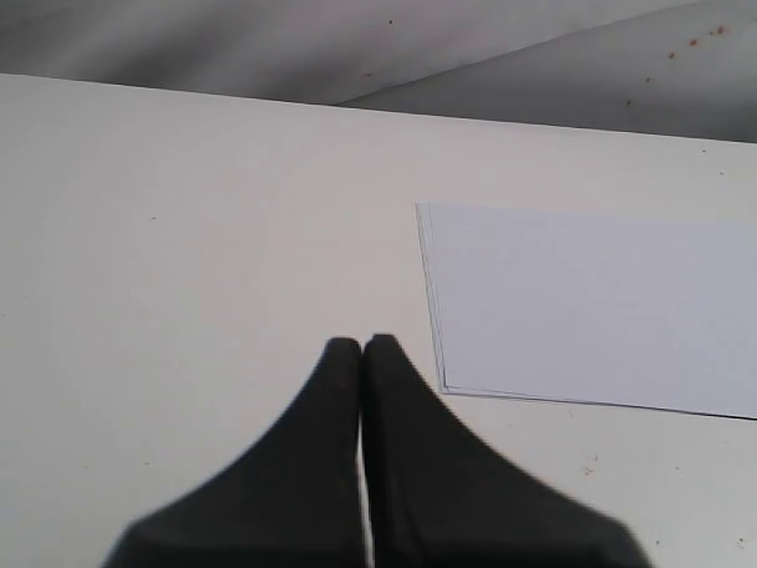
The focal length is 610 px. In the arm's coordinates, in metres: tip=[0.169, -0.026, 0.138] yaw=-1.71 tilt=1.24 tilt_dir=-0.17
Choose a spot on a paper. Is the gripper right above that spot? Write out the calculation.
Paper: pixel (595, 309)
Where the gripper would land: below the image
Gap right in the image ~ 0.180 m
Gap up in the image ~ 0.224 m
Image right, in the arm's axes = (cos(yaw), sin(yaw)) = (cos(-1.71), sin(-1.71)) = (-0.139, -0.990)
Image up, in the arm's axes = (-sin(yaw), cos(yaw)) = (0.990, -0.139)
Move = gap right * image right + gap up * image up = 0.180 * (-0.139, -0.990) + 0.224 * (0.990, -0.139) = (0.197, -0.209) m
New position = tip + move = (0.169, -0.026) + (0.197, -0.209) = (0.366, -0.235) m
Distance to move = sqrt(0.197**2 + (-0.209)**2) = 0.287 m
Lined up (within 0.02 m)? 0.287 >= 0.02, so no
